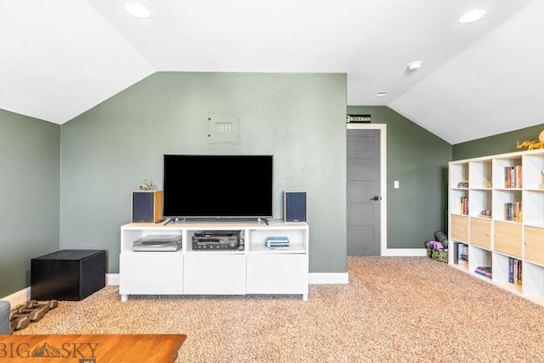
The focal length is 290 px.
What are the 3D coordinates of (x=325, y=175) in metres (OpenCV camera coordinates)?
(0.59, -0.07, 3.18)

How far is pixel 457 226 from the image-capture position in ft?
12.2

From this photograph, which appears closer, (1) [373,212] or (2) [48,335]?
(2) [48,335]

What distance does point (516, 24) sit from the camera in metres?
2.15

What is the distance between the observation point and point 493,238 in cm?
311

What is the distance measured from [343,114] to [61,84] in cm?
271

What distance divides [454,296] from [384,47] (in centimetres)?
243

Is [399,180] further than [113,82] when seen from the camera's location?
Yes

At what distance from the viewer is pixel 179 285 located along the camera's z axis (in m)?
2.68

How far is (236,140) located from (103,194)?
5.07 feet

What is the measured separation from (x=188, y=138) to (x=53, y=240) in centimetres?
175

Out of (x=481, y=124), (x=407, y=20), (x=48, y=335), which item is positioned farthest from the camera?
(x=481, y=124)

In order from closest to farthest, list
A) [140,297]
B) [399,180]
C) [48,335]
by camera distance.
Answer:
[48,335]
[140,297]
[399,180]

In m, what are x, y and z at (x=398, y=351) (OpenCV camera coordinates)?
(0.80, 1.08, 1.83)

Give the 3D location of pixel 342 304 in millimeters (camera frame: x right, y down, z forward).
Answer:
(630, 1097, 2579)

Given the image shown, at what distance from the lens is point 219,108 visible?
3202mm

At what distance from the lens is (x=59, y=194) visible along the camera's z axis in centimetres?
315

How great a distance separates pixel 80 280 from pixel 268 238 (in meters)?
1.76

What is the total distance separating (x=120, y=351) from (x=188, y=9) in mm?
2153

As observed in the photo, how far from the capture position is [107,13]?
86.3 inches

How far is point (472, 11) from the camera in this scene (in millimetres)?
2062

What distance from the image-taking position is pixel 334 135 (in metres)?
3.18

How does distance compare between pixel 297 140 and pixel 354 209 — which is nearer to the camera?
pixel 297 140
